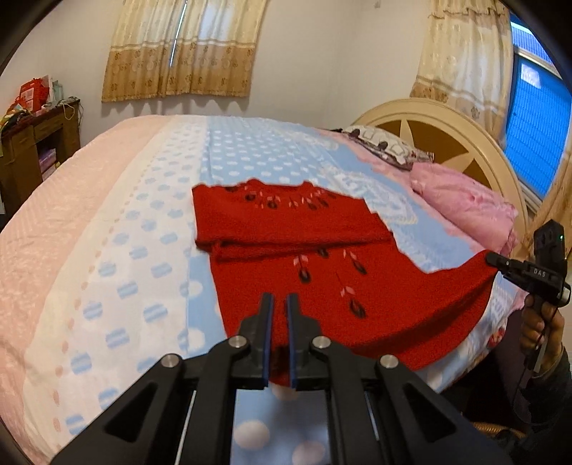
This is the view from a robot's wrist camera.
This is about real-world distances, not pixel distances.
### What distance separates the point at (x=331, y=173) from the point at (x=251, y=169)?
approx. 27.6 centimeters

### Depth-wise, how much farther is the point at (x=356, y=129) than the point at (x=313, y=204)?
approx. 83.4 centimeters

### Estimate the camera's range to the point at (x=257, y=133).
approx. 92.1 centimeters

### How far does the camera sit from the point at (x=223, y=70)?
approx. 153.8 centimeters

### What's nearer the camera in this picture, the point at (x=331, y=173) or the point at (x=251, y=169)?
the point at (x=251, y=169)

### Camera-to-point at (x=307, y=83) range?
approx. 188.6 centimeters

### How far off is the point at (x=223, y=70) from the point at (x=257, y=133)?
approx. 135.9 centimeters

